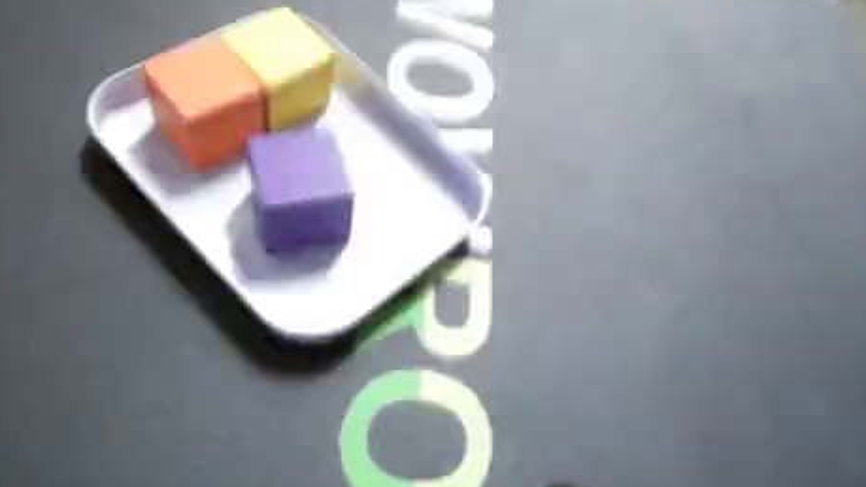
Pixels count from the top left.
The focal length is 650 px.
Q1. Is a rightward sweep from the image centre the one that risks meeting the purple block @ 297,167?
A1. no

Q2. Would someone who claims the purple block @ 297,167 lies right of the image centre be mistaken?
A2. yes

